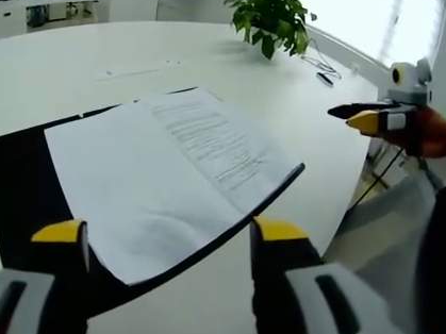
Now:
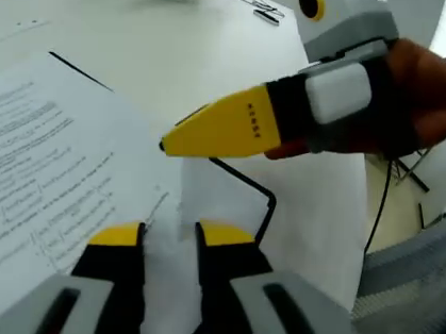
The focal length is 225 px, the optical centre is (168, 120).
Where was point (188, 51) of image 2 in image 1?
[272, 100]
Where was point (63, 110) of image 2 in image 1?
[223, 116]
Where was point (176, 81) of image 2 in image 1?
[267, 115]
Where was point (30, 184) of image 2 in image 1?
[217, 138]
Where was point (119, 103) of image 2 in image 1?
[245, 119]
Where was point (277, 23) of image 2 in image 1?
[332, 85]
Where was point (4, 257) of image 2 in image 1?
[209, 159]
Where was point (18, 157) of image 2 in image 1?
[209, 129]
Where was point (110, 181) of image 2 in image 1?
[246, 143]
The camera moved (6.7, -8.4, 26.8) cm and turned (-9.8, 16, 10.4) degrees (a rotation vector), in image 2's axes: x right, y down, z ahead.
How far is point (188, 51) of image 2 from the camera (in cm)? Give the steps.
In image 1: (272, 100)
Lens distortion: too large to triangulate
Depth ~ 33.9 cm
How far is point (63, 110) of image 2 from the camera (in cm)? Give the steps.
In image 1: (223, 116)
Lens distortion: too large to triangulate
Depth ~ 18.5 cm
